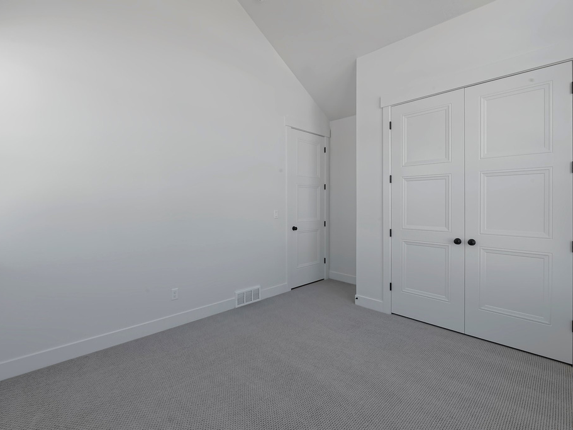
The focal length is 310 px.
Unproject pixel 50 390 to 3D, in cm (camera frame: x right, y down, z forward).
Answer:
(-162, 120, 215)

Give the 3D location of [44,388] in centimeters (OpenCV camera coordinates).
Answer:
(-168, 121, 217)

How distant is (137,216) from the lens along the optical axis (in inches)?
117

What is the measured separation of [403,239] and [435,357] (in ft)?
4.06

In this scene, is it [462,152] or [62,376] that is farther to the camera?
[462,152]

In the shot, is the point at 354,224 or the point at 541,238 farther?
the point at 354,224

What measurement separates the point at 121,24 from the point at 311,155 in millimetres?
2786

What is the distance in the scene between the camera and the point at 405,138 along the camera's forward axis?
130 inches

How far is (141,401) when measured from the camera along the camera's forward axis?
78.6 inches

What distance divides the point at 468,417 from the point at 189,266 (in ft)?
8.92

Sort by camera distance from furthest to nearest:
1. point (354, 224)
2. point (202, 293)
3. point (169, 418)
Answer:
point (354, 224), point (202, 293), point (169, 418)

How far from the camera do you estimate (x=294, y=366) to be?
2.40 m

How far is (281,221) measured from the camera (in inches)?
169

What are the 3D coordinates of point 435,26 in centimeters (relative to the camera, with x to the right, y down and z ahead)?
(149, -188, 302)

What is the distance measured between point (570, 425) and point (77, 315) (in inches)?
138

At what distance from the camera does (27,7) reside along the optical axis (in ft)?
7.77

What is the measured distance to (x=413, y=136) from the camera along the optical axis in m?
3.24

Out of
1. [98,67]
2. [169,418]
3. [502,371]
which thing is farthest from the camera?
[98,67]

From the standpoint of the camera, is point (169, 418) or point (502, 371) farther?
point (502, 371)

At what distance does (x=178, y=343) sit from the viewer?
2.83 m

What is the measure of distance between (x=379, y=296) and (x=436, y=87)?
233cm

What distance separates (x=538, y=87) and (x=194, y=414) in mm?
3486

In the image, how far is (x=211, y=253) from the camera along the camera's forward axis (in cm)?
354
